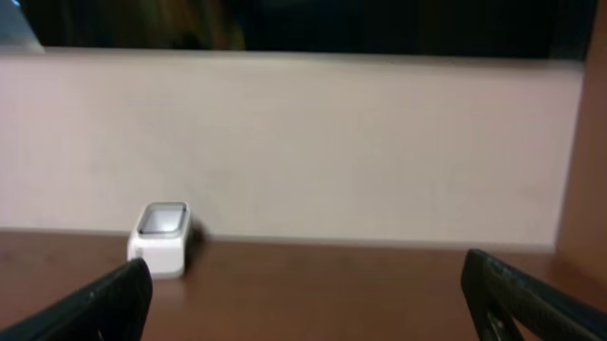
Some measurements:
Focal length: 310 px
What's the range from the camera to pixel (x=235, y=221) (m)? It's 0.64 metres away.
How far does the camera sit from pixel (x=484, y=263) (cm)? The camera is 8 centimetres from pixel (x=484, y=263).
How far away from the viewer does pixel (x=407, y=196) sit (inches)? About 24 inches.
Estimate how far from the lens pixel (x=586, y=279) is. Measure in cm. Estimated at 55 centimetres.
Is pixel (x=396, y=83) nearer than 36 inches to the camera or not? yes
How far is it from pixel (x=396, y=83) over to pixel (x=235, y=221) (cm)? approx 42 centimetres
